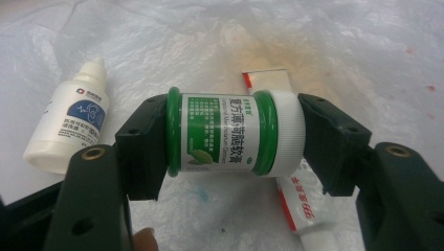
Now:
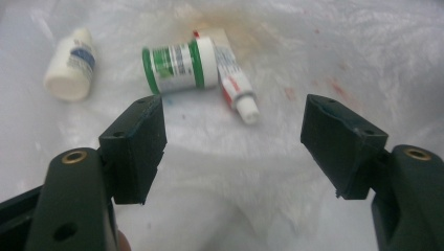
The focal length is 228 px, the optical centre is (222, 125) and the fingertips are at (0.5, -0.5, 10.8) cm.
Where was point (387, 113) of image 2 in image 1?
out of view
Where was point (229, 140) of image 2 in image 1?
out of view
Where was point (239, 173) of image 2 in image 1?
out of view
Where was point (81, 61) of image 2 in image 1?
[82, 124]
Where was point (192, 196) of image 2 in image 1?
out of view
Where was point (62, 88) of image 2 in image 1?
[51, 164]
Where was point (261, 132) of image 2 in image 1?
out of view
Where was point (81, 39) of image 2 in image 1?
[88, 84]
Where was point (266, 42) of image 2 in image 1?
[351, 101]
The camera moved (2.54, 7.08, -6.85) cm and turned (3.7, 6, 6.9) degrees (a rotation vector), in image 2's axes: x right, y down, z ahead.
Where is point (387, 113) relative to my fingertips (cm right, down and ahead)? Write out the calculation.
Same point in image 1: out of view, so can't triangulate
Depth by eye ≈ 18.8 cm
Right of the camera ≈ 13.8 cm
Down from the camera ≈ -1.0 cm
Offset = (right, down, depth) − fingertips = (13.8, -1.0, 18.8) − (0.5, -0.5, 10.8) = (13.3, -0.5, 8.0) cm
Would the fingertips close on that exact spot? no
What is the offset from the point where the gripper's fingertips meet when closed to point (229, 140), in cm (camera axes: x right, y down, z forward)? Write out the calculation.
Same point in image 1: out of view, so can't triangulate
Depth by eye ≈ 17.3 cm
Right of the camera = (x − centre x) × depth / focal length = (229 − 222) × 17.3 / 228 = 0.5 cm
Down from the camera = (y − centre y) × depth / focal length = (140 − 125) × 17.3 / 228 = 1.1 cm
Offset = (right, down, depth) − fingertips = (0.5, 1.1, 17.3) − (0.5, -0.5, 10.8) = (0.0, 1.6, 6.5) cm
Would the fingertips close on that exact spot? no
